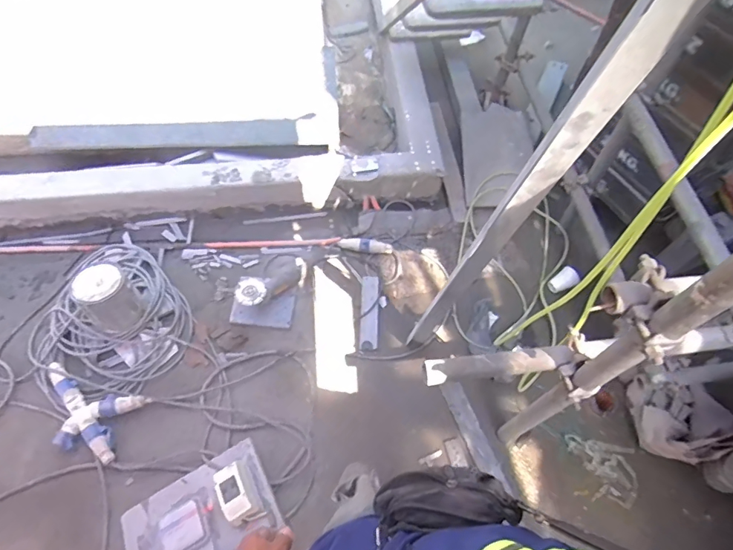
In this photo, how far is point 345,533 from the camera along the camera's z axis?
57.2 centimetres

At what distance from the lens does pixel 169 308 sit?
1591 mm

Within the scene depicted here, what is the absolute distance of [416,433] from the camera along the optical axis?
4.722 feet

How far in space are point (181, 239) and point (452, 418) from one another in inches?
46.09

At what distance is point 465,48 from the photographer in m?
2.369

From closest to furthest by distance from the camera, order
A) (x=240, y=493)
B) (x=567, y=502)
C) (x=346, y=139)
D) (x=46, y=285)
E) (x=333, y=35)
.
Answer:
1. (x=240, y=493)
2. (x=567, y=502)
3. (x=46, y=285)
4. (x=346, y=139)
5. (x=333, y=35)

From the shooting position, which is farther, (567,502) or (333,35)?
(333,35)

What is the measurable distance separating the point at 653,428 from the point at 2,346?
210.9 cm

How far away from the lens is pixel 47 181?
5.507ft

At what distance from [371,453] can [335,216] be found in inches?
34.33

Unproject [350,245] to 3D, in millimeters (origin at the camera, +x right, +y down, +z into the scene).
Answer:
(-60, -112, 1729)

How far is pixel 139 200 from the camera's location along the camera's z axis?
173.6 cm

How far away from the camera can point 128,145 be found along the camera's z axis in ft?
6.169

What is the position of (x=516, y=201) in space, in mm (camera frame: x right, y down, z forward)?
(234, -115, 710)

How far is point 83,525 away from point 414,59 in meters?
2.100

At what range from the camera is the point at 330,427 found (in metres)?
1.441

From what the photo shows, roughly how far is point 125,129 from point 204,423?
1258mm

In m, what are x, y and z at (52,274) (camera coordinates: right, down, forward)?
(-1.124, -0.003, 1.682)

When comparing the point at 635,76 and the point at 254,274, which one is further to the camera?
the point at 254,274

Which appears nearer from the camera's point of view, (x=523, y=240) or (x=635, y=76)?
(x=635, y=76)

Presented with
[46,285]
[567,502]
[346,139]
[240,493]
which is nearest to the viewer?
[240,493]

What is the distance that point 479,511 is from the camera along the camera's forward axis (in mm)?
492

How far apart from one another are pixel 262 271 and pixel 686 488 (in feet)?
5.104
